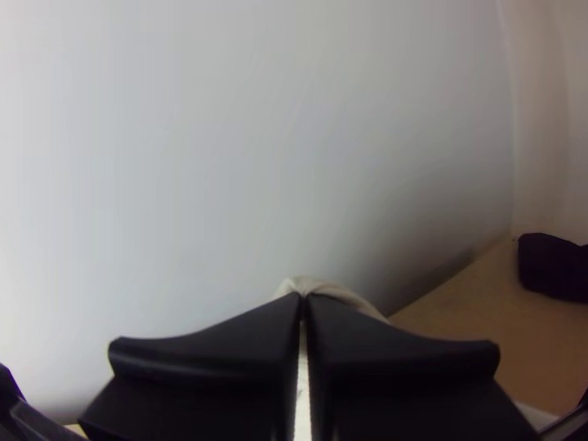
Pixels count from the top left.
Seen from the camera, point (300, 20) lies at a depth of 33.4 centimeters.
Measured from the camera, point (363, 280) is 48.6 centimeters away.
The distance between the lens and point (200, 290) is 37.2 centimeters.
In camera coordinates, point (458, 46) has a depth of 47.6 centimeters.
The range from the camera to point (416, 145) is 47.2 centimeters.
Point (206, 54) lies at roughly 30.0 centimeters from the camera.
